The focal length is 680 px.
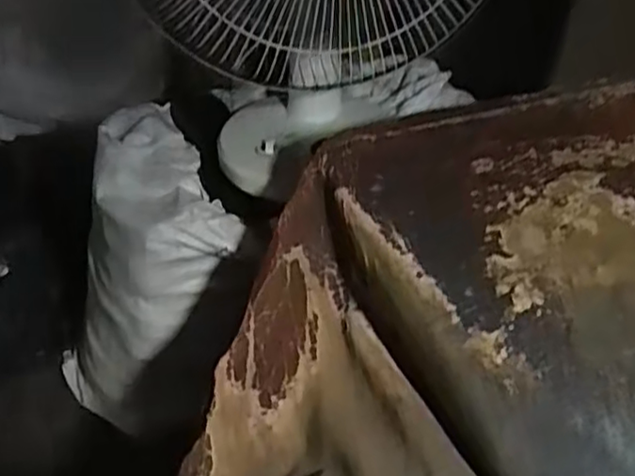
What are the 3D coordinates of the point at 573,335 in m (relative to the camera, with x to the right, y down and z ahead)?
(0.184, 0.070, 0.491)

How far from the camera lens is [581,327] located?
496mm

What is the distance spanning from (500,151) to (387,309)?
217mm

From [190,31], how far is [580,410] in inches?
18.48

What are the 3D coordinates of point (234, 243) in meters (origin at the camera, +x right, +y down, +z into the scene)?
(-0.093, 0.006, 0.763)

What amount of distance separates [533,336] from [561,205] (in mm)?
159

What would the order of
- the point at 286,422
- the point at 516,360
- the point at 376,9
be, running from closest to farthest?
the point at 516,360 < the point at 286,422 < the point at 376,9

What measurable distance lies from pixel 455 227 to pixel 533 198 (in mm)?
85

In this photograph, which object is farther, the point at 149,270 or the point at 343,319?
the point at 149,270

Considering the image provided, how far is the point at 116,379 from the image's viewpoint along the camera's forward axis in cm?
94.6

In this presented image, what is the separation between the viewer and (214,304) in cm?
79.5

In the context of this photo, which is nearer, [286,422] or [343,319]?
[286,422]

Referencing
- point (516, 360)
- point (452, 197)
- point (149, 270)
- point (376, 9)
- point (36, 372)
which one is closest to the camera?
point (516, 360)

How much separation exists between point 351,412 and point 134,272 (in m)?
0.389

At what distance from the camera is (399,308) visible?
530 millimetres

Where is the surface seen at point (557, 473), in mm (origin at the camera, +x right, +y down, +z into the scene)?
(146, 143, 414)

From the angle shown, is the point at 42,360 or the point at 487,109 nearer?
the point at 487,109

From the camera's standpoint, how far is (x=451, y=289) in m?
0.526

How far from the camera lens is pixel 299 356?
600 mm

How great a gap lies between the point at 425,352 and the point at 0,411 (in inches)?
34.38

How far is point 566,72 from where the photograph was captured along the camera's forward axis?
747 millimetres

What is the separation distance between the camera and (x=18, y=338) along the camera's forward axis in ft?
3.602

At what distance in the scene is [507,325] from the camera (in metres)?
0.493
